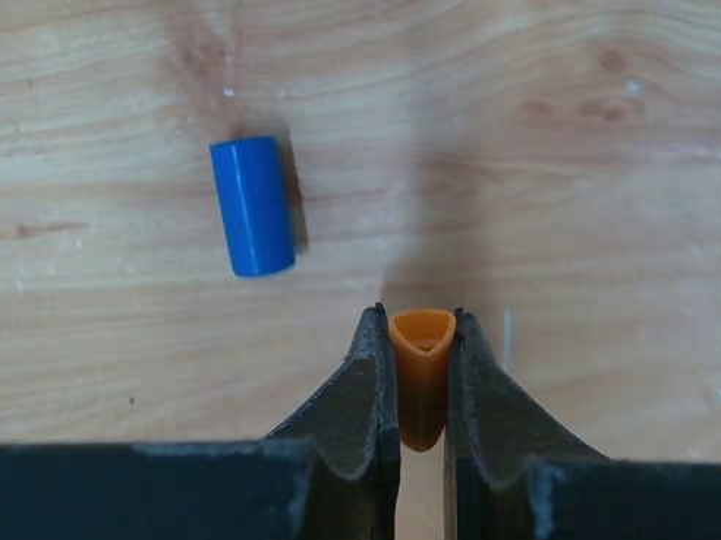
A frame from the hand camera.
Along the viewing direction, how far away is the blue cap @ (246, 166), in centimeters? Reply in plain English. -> The blue cap @ (246, 166) appears at a camera distance of 13.9 centimeters.
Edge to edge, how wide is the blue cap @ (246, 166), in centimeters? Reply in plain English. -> The real width of the blue cap @ (246, 166) is roughly 1.5 centimeters.
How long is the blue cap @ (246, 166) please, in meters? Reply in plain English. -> Judging from the image, the blue cap @ (246, 166) is about 0.031 meters long.
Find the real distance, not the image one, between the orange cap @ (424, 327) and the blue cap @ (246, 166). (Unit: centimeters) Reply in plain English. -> A straight line from the orange cap @ (424, 327) to the blue cap @ (246, 166) would be 5.3 centimeters long.
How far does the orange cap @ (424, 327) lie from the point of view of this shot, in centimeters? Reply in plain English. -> The orange cap @ (424, 327) appears at a camera distance of 13.4 centimeters.
